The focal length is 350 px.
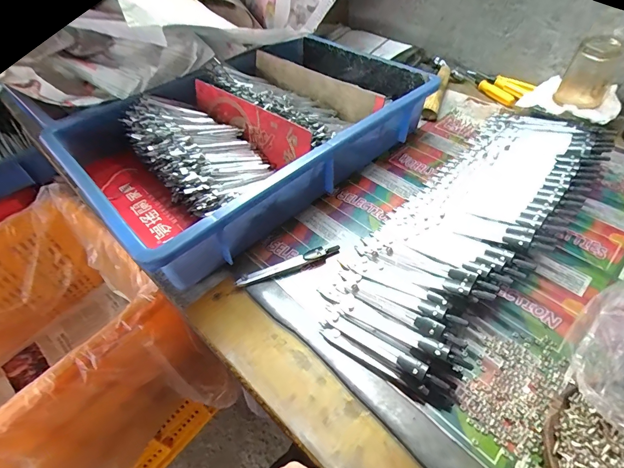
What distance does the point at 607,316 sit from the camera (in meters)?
0.241

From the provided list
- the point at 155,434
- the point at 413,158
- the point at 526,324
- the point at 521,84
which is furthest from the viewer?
the point at 155,434

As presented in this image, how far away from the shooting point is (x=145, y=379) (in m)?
0.541

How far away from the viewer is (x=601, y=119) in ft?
1.540

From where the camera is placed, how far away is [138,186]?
1.504ft

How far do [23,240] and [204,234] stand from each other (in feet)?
1.780

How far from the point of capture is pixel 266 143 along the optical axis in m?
0.434

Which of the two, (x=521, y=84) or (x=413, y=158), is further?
(x=521, y=84)

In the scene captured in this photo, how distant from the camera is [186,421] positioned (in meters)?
0.798

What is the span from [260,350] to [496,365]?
19.8 centimetres

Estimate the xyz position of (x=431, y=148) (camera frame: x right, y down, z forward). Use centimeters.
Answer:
(16.9, -12.1, 49.0)

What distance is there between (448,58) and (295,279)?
529 millimetres

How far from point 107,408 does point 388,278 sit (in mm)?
484

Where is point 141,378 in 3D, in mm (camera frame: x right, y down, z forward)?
(-262, 222, 533)

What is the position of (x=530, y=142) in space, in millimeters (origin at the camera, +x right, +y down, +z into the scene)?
(273, -114, 433)

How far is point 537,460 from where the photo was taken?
0.241m

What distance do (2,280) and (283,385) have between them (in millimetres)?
636

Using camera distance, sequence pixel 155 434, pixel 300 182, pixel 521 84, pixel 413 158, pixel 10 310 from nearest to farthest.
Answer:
pixel 300 182 → pixel 413 158 → pixel 521 84 → pixel 10 310 → pixel 155 434

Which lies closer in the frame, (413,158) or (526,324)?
(526,324)

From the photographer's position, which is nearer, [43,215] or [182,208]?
[182,208]

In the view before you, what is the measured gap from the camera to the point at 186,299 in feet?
1.163

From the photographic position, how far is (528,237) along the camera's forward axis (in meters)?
0.316

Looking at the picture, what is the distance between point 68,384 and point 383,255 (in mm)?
413
